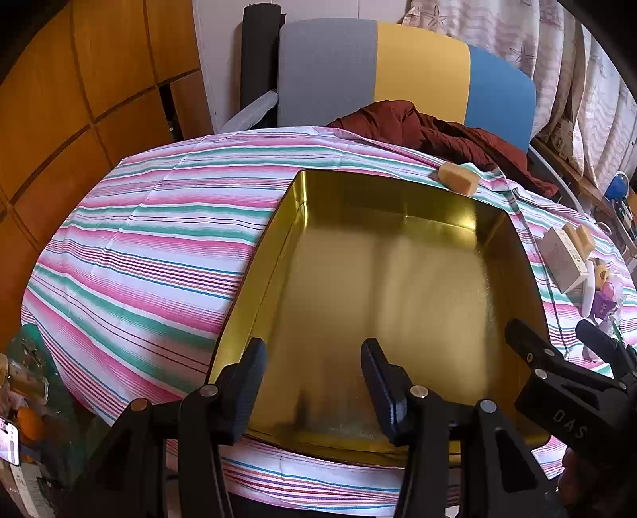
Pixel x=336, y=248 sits 260 mm from the camera.
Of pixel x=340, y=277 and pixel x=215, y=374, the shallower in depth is pixel x=215, y=374.
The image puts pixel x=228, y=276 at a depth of 248 mm.
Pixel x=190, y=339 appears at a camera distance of 207 mm.
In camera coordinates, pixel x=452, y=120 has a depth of 690 mm.
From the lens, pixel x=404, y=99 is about 685 mm away.
